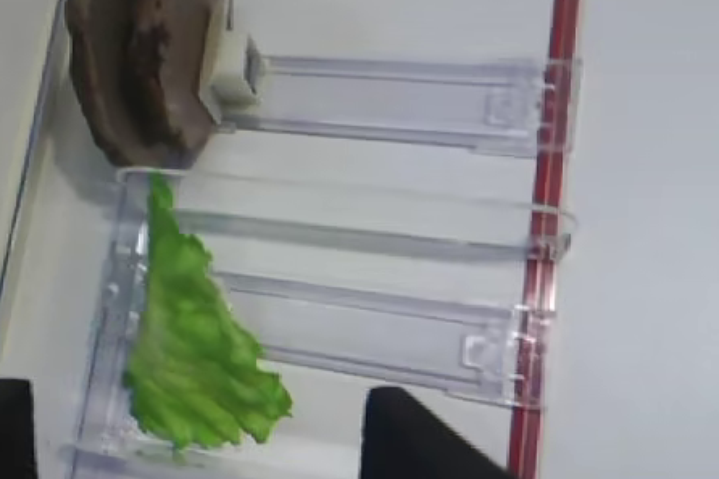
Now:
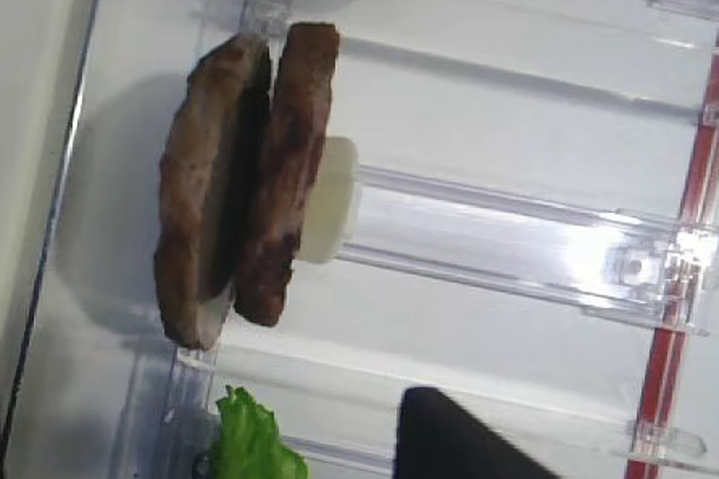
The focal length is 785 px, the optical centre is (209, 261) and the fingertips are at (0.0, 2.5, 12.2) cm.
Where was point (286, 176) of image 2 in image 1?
out of view
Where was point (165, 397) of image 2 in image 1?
[131, 250]
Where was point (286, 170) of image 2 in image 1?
out of view
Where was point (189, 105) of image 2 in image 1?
out of view
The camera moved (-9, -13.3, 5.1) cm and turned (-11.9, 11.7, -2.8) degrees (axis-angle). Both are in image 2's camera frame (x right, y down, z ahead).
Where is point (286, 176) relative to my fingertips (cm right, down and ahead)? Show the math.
Same point in image 1: out of view, so can't triangulate
Estimated depth ≈ 19.7 cm
Right of the camera = (x - centre x) · depth / focal length = (286 - 209) · 19.7 / 785 = 1.9 cm
Down from the camera = (y - centre y) · depth / focal length = (176 - 261) · 19.7 / 785 = -2.1 cm
From the fingertips = (right, down, depth) - fingertips = (1.9, -2.1, 19.7) - (0.0, 2.5, 12.2) = (1.9, -4.6, 7.5) cm
Would the fingertips close on that exact spot? no
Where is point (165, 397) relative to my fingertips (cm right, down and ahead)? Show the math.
Same point in image 1: (131, 250)
Lens distortion: small
Corrected for the turn = (131, 250) rotated by (11.9, -11.7, 2.8) degrees = (-37, 71)
Disparity in y = 71 - 397 = -326 px
Pixels from centre = 71 - 261 = -190 px
Depth = (focal length · move down - pixels from centre · move ahead) / disparity = (785 · (-13.3) - (-190) · 5.1) / (-326) = (-10440.5 - (-969)) / (-326) = -9471.5 / (-326) = 29.1 cm
Right of the camera = (x - centre x) · depth / focal length = (165 - 209) · 29.1 / 785 = -1.6 cm
Down from the camera = (y - centre y) · depth / focal length = (397 - 261) · 29.1 / 785 = 5.0 cm
From the fingertips = (right, down, depth) - fingertips = (-1.6, 5.0, 29.1) - (0.0, 2.5, 12.2) = (-1.6, 2.5, 16.9) cm
Would the fingertips close on that exact spot? no
